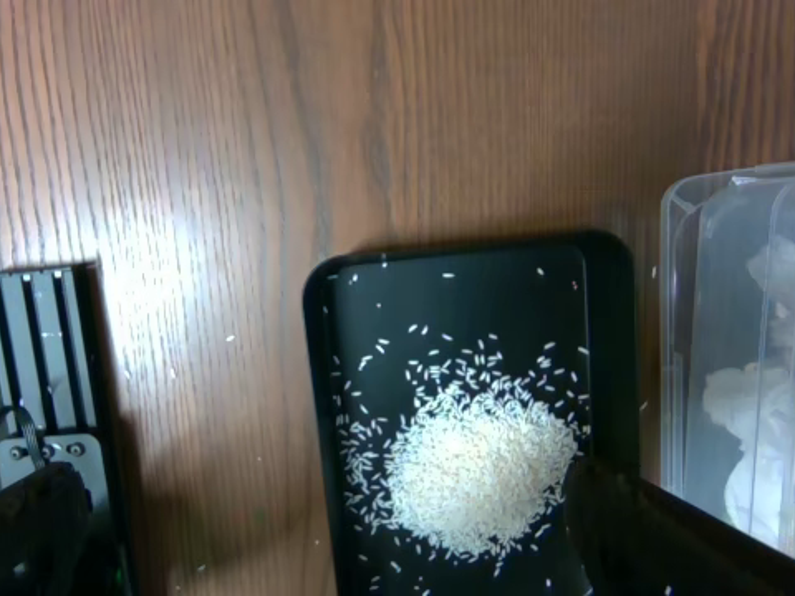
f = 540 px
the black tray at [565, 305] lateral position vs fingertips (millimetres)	right: 158
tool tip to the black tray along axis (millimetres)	236
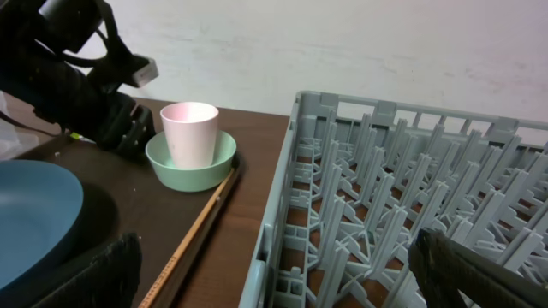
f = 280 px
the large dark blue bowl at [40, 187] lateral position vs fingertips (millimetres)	left: 266
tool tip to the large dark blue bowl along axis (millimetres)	196
